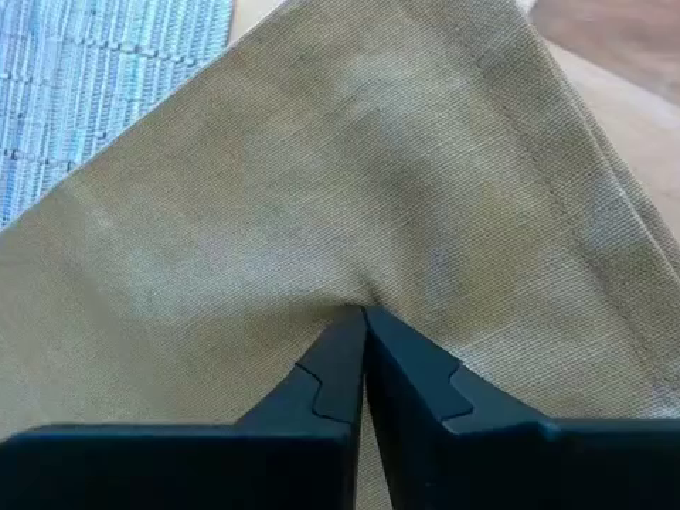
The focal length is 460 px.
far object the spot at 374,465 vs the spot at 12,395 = the spot at 12,395
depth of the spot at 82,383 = 12.3 centimetres
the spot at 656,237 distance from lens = 9.1 centimetres
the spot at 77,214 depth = 12.1 centimetres
